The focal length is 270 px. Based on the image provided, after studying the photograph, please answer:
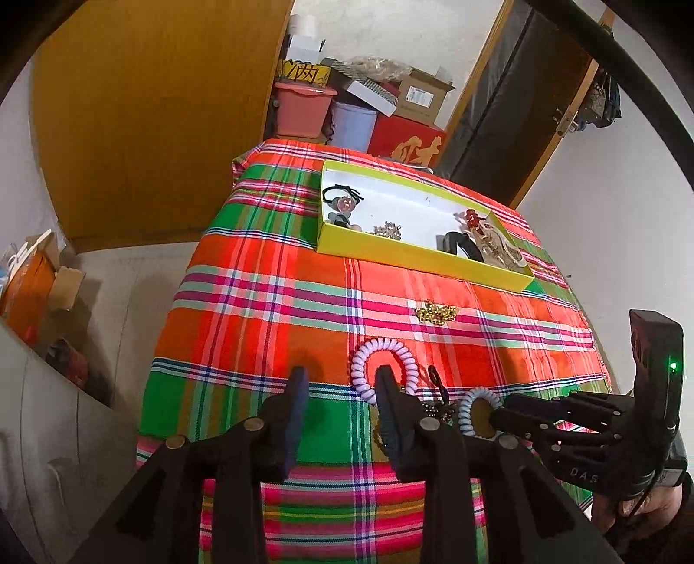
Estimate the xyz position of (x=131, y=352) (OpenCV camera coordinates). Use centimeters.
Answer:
(-59.9, 14.1, 56.4)

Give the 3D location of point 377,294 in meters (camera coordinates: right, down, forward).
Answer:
(0.029, -0.007, 0.232)

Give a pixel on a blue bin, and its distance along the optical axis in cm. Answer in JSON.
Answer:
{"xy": [354, 125], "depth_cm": 87.9}

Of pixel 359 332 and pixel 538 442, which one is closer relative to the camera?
pixel 538 442

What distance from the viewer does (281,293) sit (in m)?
0.21

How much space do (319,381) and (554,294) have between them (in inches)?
16.20

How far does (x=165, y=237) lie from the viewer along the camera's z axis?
778mm

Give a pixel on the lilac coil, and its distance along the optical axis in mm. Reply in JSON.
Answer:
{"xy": [358, 366], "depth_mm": 181}

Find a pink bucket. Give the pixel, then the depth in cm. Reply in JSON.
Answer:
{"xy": [304, 106], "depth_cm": 73.5}

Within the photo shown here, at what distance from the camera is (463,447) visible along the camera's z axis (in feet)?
0.21

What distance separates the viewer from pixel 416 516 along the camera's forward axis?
0.417 feet

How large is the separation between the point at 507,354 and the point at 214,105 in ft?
2.58

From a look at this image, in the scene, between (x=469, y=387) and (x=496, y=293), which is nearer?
(x=469, y=387)

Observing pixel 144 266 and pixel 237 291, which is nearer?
pixel 237 291

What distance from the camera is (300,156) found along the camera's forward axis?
36.8 centimetres

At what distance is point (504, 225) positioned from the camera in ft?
1.45

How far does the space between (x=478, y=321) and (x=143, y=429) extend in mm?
299

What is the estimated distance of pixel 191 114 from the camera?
1.563 ft

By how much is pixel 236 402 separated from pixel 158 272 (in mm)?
826

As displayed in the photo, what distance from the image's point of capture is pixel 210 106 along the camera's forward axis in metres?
0.48

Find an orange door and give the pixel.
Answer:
(151, 108)
